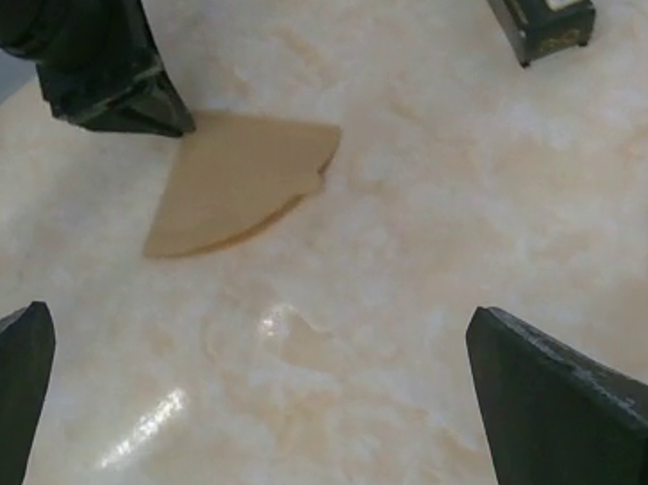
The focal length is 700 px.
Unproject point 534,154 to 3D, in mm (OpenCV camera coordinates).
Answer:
(131, -55, 443)

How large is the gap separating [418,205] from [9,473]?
35.2 centimetres

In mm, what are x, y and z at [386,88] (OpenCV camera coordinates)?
(42, -106, 483)

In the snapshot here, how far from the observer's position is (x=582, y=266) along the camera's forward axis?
0.413 m

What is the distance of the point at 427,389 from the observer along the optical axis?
1.333ft

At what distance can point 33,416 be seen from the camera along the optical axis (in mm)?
133

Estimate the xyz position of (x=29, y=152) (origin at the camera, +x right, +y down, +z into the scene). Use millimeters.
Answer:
(-229, -70, 529)

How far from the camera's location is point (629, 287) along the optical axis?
0.404m

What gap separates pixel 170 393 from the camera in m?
0.437

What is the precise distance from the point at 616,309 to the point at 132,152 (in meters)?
0.339

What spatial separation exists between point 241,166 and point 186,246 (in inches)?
2.66

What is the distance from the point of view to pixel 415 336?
0.418m

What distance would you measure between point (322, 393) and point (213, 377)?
0.070 metres

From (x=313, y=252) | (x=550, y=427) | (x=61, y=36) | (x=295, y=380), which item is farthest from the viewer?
(x=313, y=252)

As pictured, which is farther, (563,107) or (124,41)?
(563,107)

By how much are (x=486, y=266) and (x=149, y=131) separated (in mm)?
238

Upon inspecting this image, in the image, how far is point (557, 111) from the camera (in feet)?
1.478

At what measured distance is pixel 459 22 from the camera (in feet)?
1.604

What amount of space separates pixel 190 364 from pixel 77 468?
0.314ft

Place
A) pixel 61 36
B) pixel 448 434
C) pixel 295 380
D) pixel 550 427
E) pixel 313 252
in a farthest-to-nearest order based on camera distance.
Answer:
pixel 313 252
pixel 295 380
pixel 448 434
pixel 61 36
pixel 550 427

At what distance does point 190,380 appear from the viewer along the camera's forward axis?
1.434 feet

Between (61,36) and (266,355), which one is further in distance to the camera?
(266,355)

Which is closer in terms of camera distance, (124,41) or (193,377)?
(124,41)
